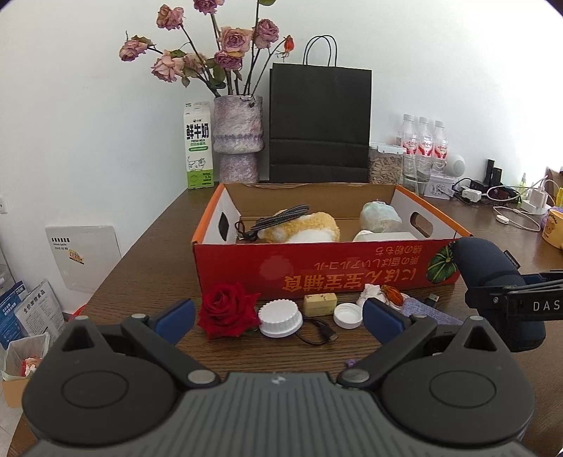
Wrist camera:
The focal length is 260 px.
> Give me the depth of the red box located at (317, 267). Tell me briefly.
Roughly 25.6 cm from the viewpoint.
> Is the spot at pixel (392, 402) further away from the camera than the spot at pixel (167, 109)? Reply YES or NO.
NO
> delta depth the spot at pixel (130, 230) vs the spot at pixel (407, 92)? Tell me briefly.
About 18.3 cm further away.
> What is the Euclidean distance between the red box located at (317, 267) and the spot at pixel (167, 109)? Tell me briefly.
About 68.5 cm, straight-line.
> Are the camera and the spot at pixel (254, 77) separated by more than 200 cm? Reply YES or NO.
NO
> How far back from the lens is the spot at pixel (474, 136)? Tell me briefly.
69.4 cm from the camera.
